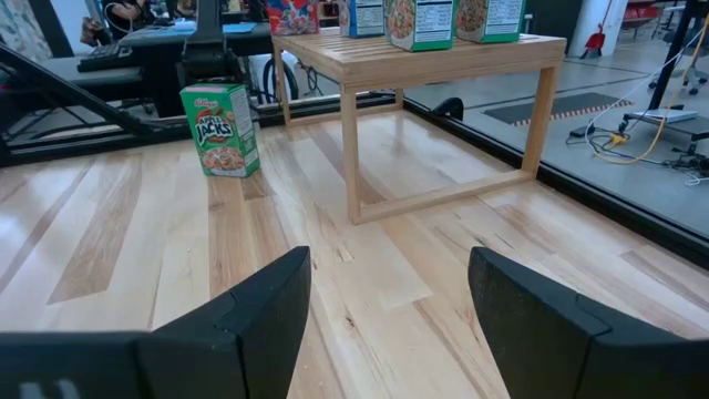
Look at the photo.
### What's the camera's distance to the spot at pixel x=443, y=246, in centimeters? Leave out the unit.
35.8

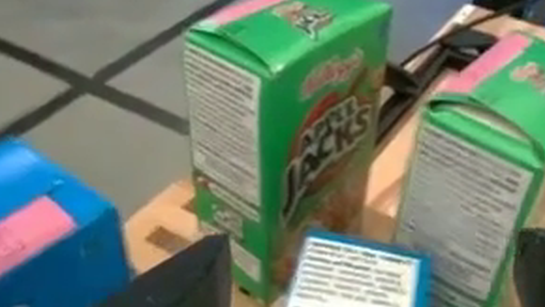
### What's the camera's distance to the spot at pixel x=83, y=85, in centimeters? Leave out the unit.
213.5

